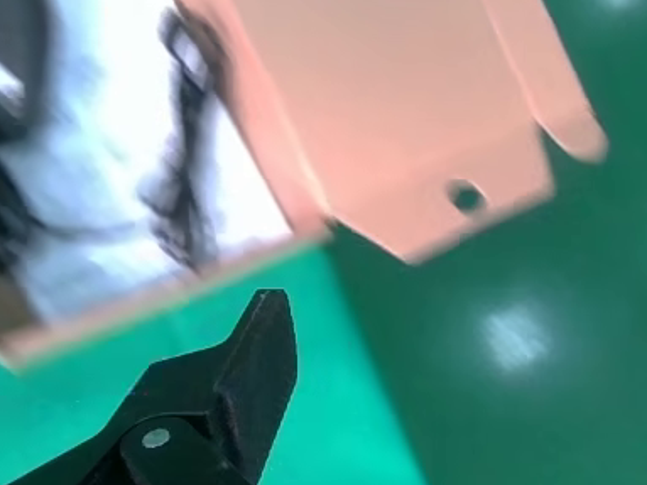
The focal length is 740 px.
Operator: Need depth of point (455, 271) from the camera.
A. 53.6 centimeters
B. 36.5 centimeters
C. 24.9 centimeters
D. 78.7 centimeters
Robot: A
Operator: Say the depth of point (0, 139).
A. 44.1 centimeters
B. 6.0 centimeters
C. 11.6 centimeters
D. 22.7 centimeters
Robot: A
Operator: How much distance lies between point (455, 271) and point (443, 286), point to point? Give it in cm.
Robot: 1.6 centimeters
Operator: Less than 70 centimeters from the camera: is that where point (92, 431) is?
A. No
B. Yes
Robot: B
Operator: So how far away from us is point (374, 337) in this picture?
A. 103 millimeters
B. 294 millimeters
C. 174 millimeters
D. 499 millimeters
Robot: D
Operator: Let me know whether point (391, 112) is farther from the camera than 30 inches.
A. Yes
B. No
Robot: B
